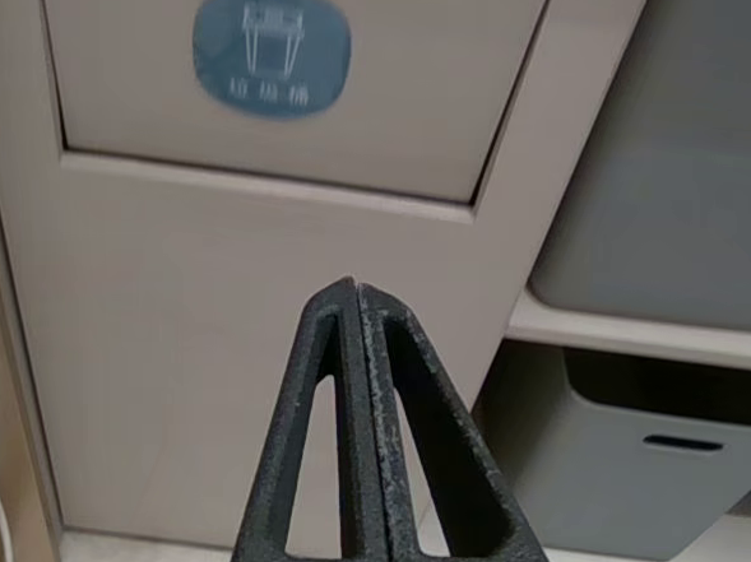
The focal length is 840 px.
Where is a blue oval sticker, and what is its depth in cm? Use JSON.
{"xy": [269, 31], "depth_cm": 51.4}
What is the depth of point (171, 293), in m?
0.690
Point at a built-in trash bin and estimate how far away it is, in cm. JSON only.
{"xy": [633, 439], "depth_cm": 82.1}
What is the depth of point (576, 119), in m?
0.532
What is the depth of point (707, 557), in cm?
103.2
